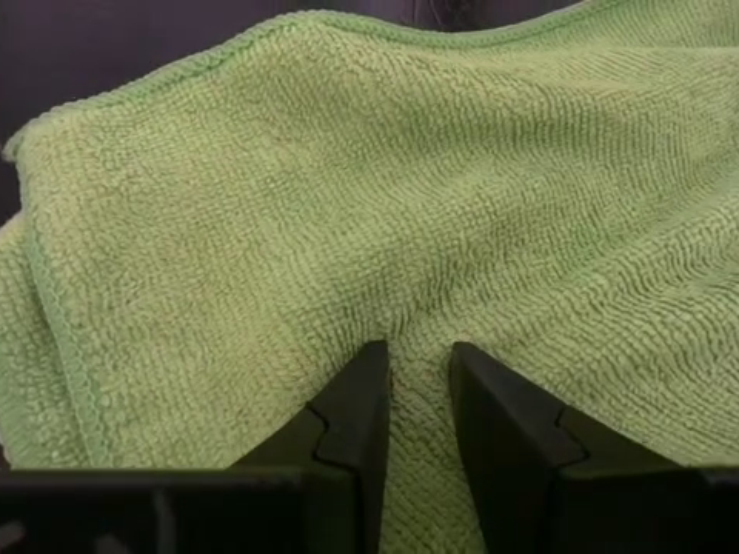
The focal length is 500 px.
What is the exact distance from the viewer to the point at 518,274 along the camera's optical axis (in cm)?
11.4

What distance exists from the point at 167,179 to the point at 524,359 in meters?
0.087

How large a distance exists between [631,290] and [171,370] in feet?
0.336

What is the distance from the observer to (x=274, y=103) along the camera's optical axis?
4.59 inches

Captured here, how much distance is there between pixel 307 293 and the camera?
0.341ft

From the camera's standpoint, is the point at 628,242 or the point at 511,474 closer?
the point at 511,474

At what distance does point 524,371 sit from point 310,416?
5.4cm

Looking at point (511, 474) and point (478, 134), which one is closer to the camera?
point (511, 474)

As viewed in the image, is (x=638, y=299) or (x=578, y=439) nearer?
(x=578, y=439)

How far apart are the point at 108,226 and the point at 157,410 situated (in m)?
0.039

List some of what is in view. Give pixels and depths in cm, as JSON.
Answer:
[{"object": "towel", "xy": [416, 330], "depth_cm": 10.8}]

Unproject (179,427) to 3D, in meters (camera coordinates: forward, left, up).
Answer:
(0.096, 0.037, -0.029)

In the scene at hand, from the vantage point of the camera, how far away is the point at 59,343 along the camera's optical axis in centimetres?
9.8

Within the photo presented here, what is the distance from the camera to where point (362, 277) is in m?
0.105

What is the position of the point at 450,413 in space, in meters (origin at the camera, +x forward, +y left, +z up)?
(0.103, -0.017, -0.028)

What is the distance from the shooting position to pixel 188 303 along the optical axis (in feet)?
0.340

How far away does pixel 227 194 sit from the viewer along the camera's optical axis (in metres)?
0.111

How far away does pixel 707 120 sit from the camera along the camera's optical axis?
13.0 cm
